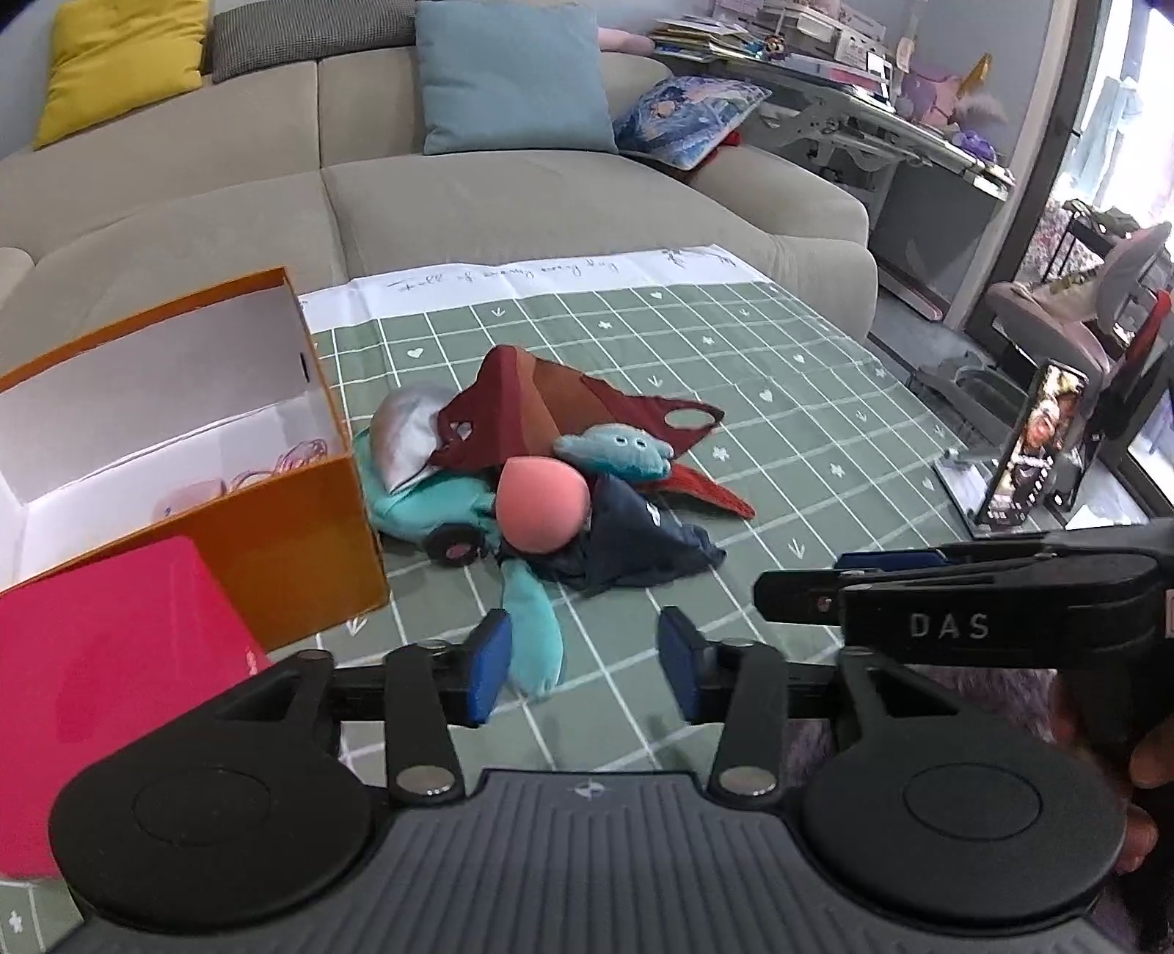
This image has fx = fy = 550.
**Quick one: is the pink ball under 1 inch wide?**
No.

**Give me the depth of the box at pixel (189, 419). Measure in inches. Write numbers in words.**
Thirteen inches.

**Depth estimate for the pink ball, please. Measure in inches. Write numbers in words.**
Eleven inches.

